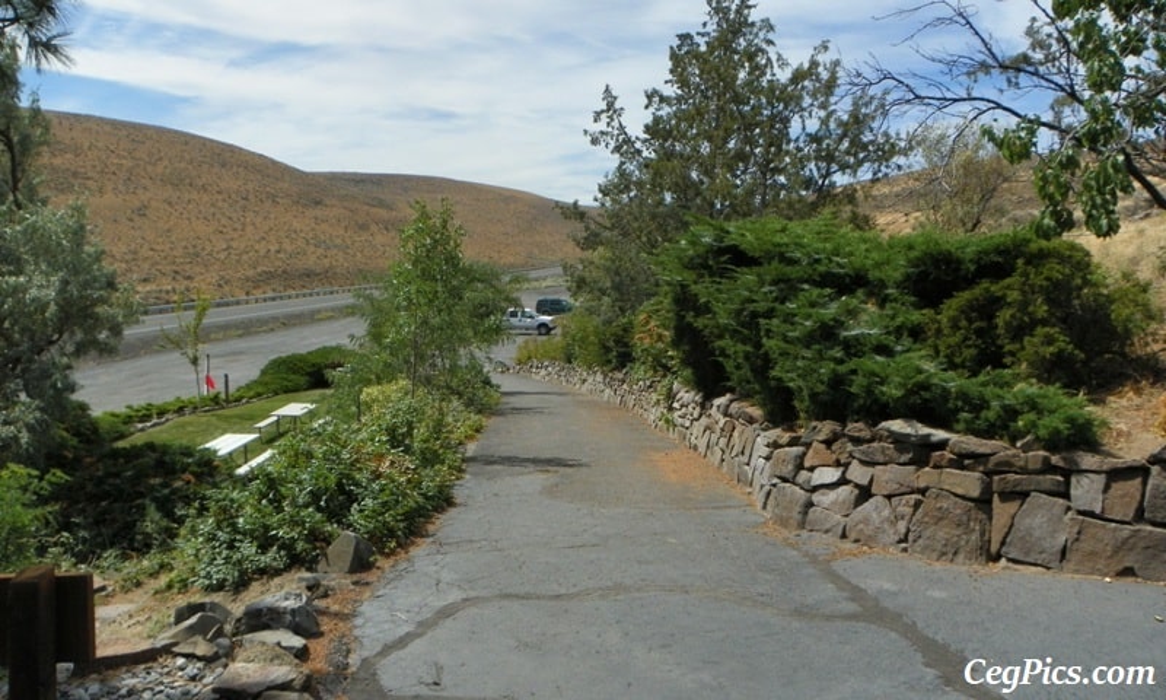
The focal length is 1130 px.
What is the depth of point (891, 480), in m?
8.94
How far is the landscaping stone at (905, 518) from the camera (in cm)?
876.6
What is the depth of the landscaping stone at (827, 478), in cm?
966.8
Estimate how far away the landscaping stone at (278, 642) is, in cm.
656.6
